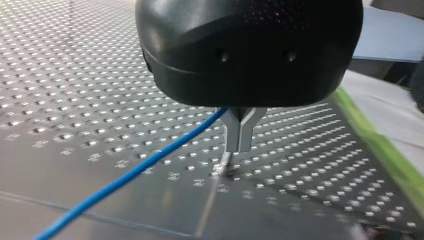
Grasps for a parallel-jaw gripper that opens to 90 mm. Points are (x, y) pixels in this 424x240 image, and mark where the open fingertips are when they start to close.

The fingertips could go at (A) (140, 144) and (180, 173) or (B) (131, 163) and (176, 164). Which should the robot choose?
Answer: A

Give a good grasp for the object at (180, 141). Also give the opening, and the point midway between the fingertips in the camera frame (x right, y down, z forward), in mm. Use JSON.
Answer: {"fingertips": [[137, 140], [185, 178]], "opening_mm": 58, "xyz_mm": [-45, 23, 246]}

